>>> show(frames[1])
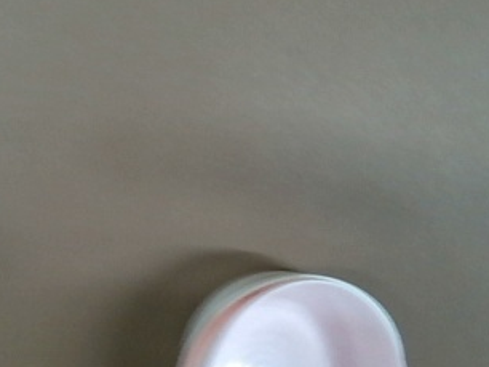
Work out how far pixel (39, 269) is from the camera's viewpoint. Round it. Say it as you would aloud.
Thirty-two centimetres
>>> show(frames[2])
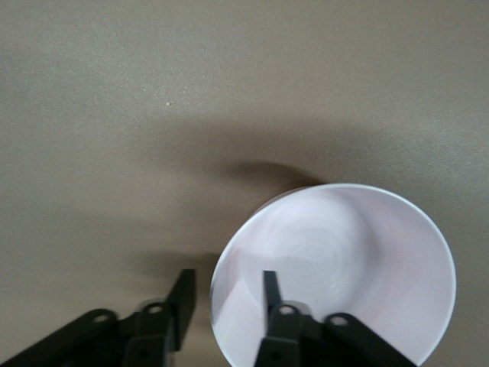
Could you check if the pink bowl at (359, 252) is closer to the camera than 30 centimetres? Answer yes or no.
Yes
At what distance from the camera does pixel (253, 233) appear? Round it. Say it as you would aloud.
Eighteen centimetres
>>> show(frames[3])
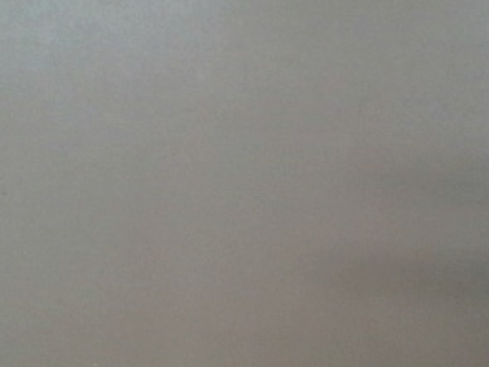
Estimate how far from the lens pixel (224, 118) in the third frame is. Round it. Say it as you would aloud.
Sixty-one centimetres
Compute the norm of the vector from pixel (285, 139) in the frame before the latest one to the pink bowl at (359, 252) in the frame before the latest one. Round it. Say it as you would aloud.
Eight centimetres
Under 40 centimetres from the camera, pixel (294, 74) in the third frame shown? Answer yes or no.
No
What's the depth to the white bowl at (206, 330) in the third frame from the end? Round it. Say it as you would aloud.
Thirty-one centimetres
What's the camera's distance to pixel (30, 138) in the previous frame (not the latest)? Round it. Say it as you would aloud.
Seventeen centimetres
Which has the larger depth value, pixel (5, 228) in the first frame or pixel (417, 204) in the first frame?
Pixel (417, 204) in the first frame
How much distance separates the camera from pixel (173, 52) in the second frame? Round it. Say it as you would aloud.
Sixteen centimetres
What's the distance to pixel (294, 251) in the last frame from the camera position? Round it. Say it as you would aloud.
Sixty-two centimetres
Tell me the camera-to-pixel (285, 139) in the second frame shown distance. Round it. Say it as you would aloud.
Seventeen centimetres
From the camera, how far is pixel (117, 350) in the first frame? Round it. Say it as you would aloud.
Thirty-three centimetres
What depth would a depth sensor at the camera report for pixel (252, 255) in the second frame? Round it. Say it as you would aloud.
Eighteen centimetres
